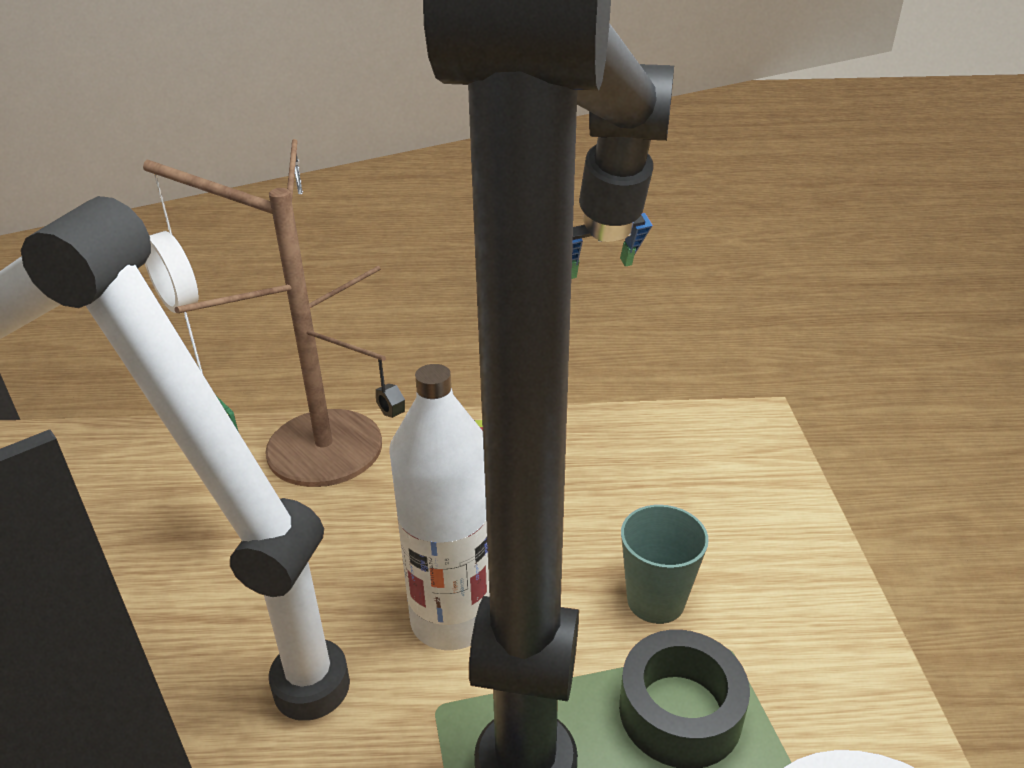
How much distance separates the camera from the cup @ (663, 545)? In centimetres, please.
91.2
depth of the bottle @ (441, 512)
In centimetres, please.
75.4
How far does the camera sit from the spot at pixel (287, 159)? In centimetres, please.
365.7
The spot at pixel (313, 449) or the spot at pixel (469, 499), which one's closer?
spot at pixel (469, 499)
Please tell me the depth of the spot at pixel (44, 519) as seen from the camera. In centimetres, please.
36.5
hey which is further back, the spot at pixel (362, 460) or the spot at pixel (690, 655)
spot at pixel (362, 460)
